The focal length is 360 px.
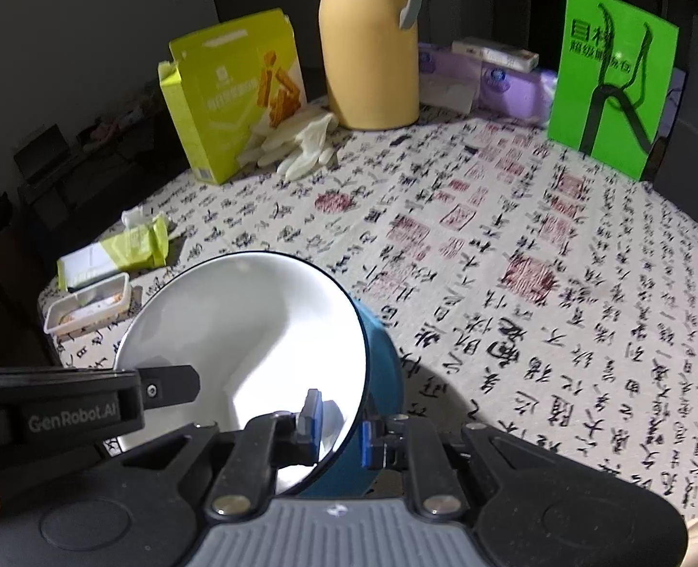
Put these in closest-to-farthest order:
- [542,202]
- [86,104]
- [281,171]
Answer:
[542,202], [281,171], [86,104]

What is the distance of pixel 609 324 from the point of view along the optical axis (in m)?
0.259

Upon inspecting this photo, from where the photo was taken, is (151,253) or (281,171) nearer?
(151,253)

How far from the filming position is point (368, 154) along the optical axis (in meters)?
0.457

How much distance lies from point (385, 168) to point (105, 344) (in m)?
0.371

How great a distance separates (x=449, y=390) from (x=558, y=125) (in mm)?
488

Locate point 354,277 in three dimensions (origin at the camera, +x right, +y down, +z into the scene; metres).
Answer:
(0.004, -0.005, 0.314)

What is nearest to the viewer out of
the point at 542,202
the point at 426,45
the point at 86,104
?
the point at 542,202

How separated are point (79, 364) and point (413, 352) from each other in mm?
311

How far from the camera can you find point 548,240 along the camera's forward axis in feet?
1.089

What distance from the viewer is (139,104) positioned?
1.513 meters

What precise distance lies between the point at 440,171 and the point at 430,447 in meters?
0.400

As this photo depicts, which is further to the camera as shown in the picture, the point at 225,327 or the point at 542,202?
the point at 542,202

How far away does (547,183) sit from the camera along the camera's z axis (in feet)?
1.317

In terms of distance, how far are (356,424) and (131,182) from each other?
1.824 m

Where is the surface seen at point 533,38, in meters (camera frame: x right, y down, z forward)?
(1.883, -2.561, 2.673)

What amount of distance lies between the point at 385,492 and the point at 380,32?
0.505 m

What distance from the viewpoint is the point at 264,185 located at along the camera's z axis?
427 mm

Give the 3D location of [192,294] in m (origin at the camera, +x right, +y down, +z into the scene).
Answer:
(-0.074, 0.004, 0.159)

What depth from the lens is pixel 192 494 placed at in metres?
0.058

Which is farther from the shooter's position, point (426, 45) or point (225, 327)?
point (426, 45)

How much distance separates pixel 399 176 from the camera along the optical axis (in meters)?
0.413

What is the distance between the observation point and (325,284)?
14.3 centimetres
